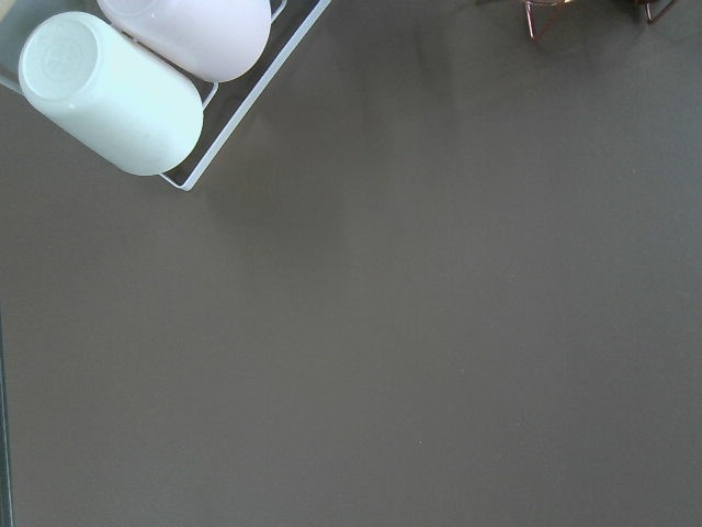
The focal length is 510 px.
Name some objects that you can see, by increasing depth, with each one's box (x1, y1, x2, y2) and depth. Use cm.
- white cup: [19, 12, 203, 176], 26.6 cm
- white cup: [98, 0, 271, 81], 28.1 cm
- white dish rack: [0, 0, 331, 191], 40.0 cm

